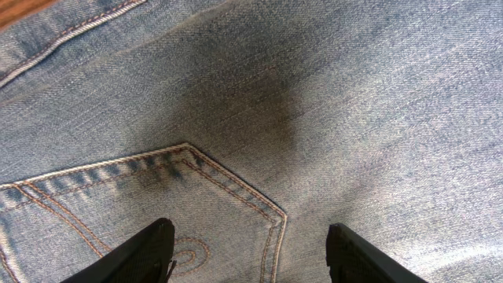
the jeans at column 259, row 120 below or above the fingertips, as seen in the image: above
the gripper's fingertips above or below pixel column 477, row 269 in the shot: above
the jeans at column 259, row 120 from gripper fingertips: 53 mm
